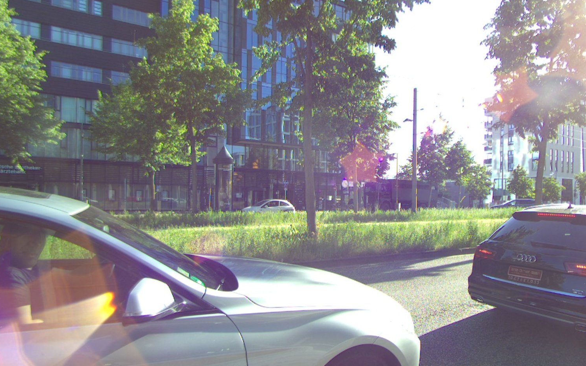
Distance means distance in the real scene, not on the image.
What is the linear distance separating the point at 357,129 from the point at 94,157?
28.8 meters

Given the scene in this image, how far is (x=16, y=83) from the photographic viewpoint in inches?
934

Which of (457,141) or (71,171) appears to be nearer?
(457,141)

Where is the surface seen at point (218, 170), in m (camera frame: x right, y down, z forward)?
(-5.63, -0.93, 29.44)

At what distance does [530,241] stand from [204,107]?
724 inches

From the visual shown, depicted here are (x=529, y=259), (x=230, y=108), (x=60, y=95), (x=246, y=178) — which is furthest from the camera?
(x=246, y=178)

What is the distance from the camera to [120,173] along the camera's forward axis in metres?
40.9

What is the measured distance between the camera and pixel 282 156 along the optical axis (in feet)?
183

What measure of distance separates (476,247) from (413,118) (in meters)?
23.4

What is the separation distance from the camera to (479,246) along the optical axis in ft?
15.1

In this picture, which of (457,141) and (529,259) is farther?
(457,141)

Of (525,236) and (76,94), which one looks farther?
(76,94)

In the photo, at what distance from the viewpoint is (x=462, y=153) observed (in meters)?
28.6

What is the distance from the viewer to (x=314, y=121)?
24.8m

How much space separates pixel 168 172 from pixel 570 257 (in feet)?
141

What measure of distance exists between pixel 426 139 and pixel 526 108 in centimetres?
3104

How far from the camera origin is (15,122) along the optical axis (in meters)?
23.9

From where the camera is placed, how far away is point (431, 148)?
1732 inches

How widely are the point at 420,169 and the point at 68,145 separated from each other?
3687 cm

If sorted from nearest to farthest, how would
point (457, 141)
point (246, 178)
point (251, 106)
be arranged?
point (251, 106)
point (457, 141)
point (246, 178)

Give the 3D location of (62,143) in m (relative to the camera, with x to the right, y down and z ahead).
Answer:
(-22.47, -3.67, 38.51)

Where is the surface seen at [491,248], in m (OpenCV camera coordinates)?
(2.33, 0.74, 4.44)

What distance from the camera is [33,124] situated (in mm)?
25098
